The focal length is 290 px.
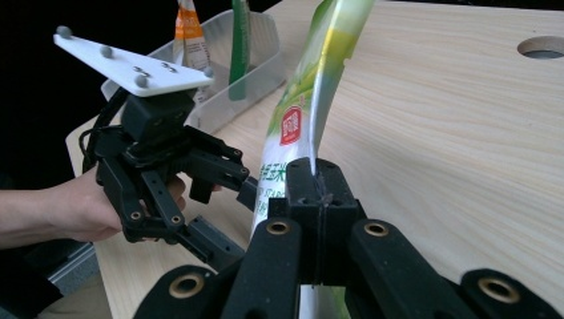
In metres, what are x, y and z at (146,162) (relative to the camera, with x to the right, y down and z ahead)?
(-0.092, 0.002, 0.197)

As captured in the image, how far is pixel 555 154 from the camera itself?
235mm

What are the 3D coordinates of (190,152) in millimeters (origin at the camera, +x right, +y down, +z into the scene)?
(-71, -6, 226)

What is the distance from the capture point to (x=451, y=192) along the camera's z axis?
24.1 centimetres

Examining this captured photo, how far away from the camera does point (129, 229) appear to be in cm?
16.5

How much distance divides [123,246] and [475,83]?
42.8 centimetres

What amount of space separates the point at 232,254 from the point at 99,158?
110 millimetres

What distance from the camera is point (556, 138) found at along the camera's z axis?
24.4cm

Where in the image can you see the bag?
(313, 85)

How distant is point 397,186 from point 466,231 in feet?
0.209

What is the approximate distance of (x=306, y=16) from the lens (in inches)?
23.37

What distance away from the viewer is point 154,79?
183 millimetres

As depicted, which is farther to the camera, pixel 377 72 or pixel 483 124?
pixel 377 72

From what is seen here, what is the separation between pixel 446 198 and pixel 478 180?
3.2 centimetres

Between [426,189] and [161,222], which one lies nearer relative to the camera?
[161,222]

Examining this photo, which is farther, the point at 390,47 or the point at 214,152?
the point at 390,47

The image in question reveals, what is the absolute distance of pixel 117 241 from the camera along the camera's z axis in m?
0.321

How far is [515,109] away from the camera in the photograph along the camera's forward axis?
0.278 metres
